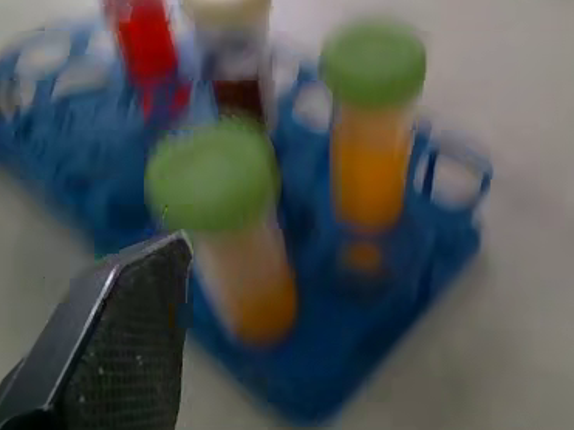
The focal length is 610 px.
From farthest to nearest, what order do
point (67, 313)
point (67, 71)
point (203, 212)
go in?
point (67, 71) > point (203, 212) > point (67, 313)

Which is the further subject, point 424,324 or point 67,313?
point 424,324

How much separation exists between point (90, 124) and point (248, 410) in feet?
0.47

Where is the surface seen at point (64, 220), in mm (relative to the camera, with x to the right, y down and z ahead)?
(-98, 2, 276)

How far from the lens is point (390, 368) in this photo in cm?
22.5

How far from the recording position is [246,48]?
0.23 meters

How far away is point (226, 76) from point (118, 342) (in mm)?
179

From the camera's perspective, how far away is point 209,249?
0.563 feet

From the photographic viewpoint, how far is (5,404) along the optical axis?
0.06m

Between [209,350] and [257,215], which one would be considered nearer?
[257,215]

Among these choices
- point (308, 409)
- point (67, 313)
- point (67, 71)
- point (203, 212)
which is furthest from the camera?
point (67, 71)

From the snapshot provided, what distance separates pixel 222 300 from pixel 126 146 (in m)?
0.10

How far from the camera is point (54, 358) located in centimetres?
6.8

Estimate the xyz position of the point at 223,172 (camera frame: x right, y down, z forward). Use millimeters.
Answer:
(-16, -11, 158)

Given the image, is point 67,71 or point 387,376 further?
point 67,71

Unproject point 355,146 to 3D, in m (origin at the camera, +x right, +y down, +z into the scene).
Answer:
(0.023, -0.023, 0.201)

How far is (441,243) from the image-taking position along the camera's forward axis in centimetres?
24.3

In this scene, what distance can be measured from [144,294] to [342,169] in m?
0.14

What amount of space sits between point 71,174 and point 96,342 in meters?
0.20

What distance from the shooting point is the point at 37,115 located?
0.28m

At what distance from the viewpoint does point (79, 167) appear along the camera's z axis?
10.30 inches

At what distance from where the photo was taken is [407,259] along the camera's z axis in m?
0.23

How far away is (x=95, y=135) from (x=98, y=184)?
1.01 inches
